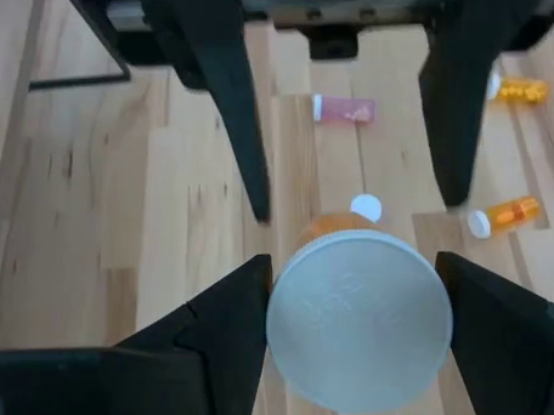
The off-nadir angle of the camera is 20 degrees.
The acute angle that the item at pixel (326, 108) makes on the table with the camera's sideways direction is 2 degrees.
